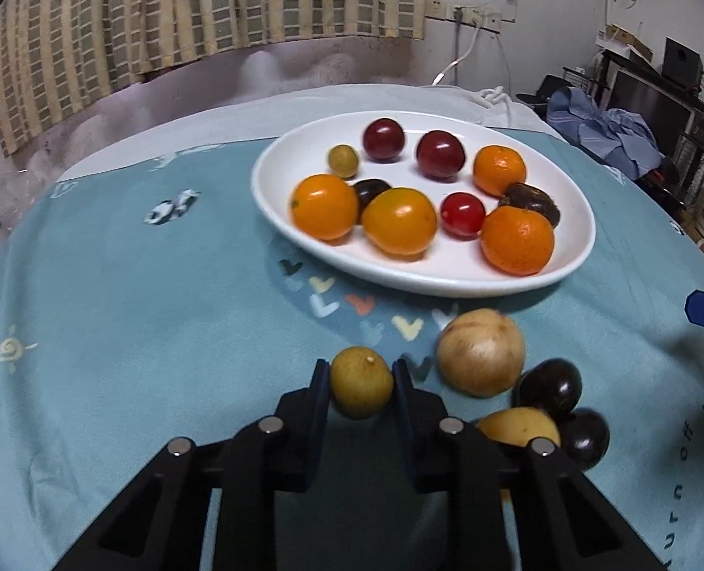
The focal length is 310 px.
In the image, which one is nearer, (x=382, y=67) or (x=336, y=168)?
(x=336, y=168)

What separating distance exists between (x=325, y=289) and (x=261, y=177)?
3.63 inches

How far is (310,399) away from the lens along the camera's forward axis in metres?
0.09

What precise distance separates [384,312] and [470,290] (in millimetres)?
46

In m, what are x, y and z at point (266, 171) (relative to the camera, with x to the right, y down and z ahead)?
(-0.061, -0.081, 0.201)

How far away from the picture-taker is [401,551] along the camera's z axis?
0.261ft

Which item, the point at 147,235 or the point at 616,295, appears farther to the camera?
the point at 147,235

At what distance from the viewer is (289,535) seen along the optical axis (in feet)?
0.28

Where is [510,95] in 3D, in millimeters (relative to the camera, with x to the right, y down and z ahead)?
(649, -794, 959)

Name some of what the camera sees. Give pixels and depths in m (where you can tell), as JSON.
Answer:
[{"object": "white cable", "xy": [465, 55]}, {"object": "teal printed tablecloth", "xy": [110, 298], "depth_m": 0.157}]

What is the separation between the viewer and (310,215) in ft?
0.51

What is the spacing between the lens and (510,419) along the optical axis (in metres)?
0.09

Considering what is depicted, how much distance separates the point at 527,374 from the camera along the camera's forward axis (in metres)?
0.11

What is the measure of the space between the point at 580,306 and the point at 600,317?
17mm

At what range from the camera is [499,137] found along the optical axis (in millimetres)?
259

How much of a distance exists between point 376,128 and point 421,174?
5.5cm

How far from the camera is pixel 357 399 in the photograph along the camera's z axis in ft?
0.34
